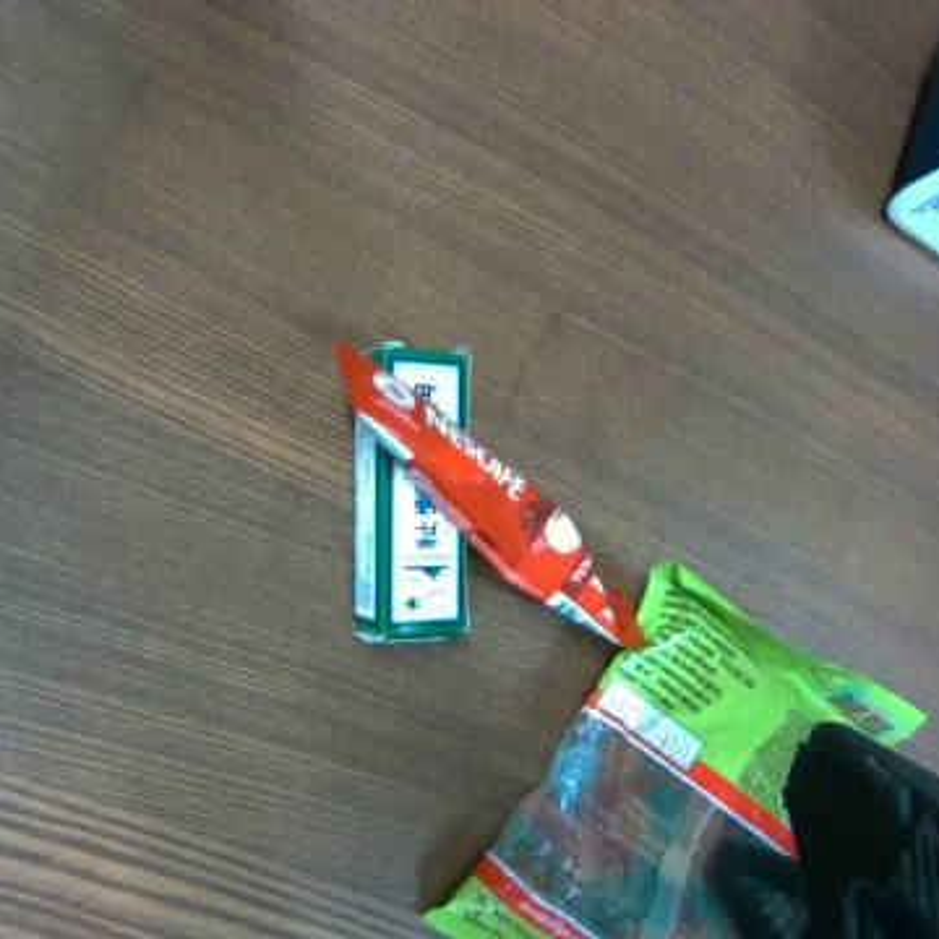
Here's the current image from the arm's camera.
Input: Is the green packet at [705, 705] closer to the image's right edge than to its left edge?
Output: yes
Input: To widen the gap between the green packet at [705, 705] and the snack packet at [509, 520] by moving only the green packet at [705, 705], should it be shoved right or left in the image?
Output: right
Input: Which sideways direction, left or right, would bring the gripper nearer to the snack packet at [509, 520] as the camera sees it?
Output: right
